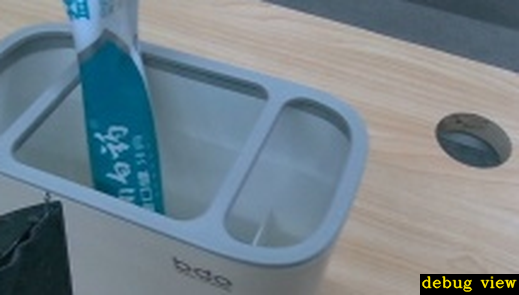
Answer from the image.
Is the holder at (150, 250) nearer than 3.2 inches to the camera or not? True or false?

false

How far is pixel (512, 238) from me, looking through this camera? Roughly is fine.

Roughly 12 inches.

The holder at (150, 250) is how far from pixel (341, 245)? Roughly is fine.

I'd say 6 inches.

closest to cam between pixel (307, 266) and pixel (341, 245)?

Pixel (307, 266) is closer to the camera.

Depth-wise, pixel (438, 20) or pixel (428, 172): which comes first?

Going with pixel (428, 172).

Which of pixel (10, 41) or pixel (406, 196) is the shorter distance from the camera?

It's pixel (10, 41).

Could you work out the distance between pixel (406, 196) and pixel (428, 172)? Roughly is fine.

Looks like 1 inch.

